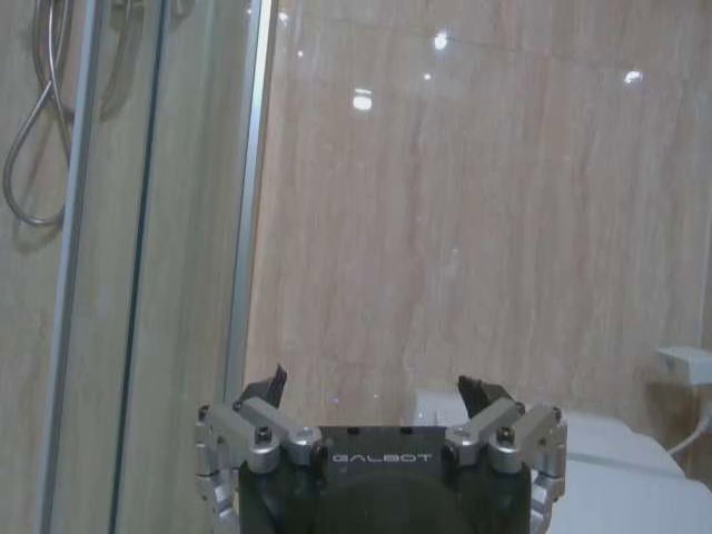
What depth does the camera see the shower hose near (x=33, y=146) at (centimetres)? A rough figure will do. Say it as you would aloud. seventy-four centimetres
At what distance from the camera does the spot at (x=461, y=144) appear (centimetres)? A rough figure will do. Say it as you would aloud. seventy-three centimetres
40 centimetres — is the spot at (x=626, y=46) closer than that to the camera? no
